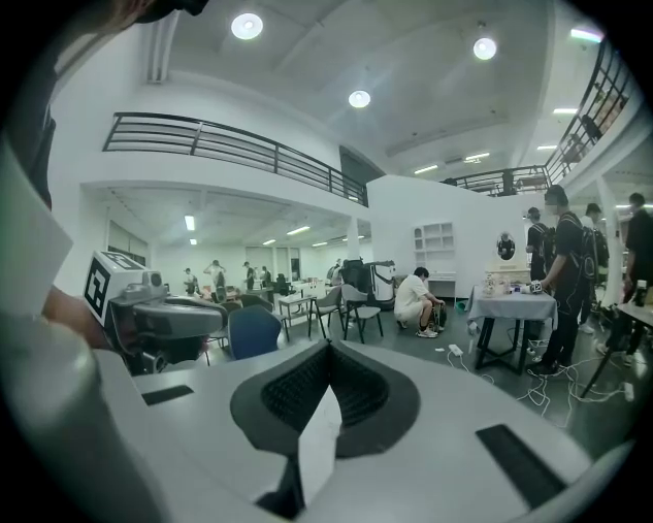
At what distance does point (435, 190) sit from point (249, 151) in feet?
16.255

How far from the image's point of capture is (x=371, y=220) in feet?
16.968

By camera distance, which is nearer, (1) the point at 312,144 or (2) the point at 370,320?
(2) the point at 370,320

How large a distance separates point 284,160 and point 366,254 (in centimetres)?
551.6

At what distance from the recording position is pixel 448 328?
7.294ft

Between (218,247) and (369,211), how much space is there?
20.960 feet

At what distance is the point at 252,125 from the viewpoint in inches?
111.22

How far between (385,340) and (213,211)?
4826 mm

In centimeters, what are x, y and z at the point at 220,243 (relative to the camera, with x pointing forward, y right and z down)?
(604.9, -466.3, -77.1)

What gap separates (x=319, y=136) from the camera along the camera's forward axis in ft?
14.205

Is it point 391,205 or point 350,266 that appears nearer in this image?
point 350,266

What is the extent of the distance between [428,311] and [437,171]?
9.804 m

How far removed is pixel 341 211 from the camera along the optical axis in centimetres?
426.0

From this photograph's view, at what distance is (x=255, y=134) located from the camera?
278.0 cm

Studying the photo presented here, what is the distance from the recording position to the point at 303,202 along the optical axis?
136.42 inches

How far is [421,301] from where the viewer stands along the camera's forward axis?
88.00 inches

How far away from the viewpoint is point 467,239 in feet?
10.608

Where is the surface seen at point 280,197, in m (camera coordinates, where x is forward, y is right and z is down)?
(3.094, -0.985, -1.358)

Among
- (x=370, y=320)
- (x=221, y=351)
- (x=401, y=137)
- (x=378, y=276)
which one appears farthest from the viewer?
(x=401, y=137)

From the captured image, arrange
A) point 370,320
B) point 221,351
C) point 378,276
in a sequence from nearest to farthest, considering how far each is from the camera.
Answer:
point 221,351, point 370,320, point 378,276

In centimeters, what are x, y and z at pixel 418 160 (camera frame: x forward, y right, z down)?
(729.2, 529.5, -585.8)

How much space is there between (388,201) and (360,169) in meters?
3.364

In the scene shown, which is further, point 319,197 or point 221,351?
point 319,197
